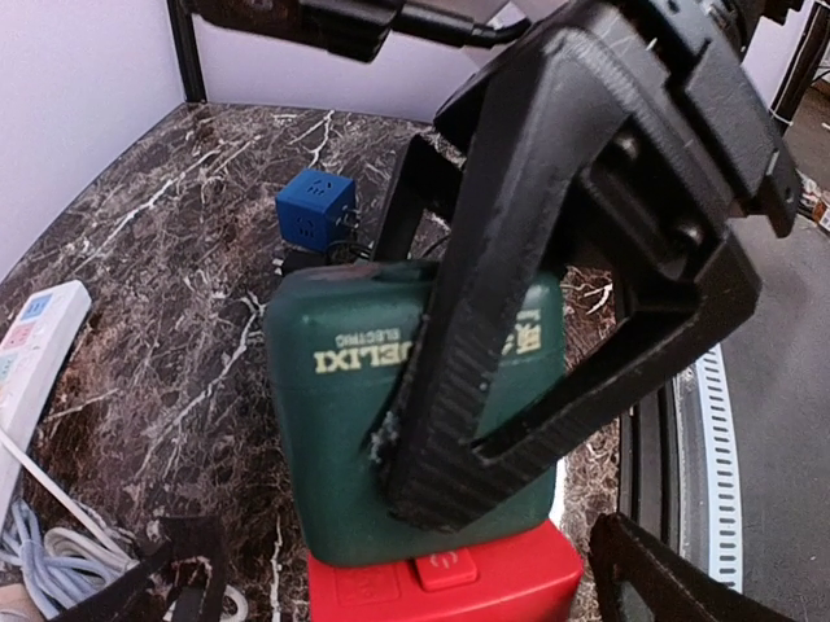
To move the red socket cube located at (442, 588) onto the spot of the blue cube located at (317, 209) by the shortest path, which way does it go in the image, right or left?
left
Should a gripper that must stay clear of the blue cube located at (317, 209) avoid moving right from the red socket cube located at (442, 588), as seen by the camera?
no
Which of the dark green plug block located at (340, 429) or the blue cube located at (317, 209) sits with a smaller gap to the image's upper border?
the blue cube
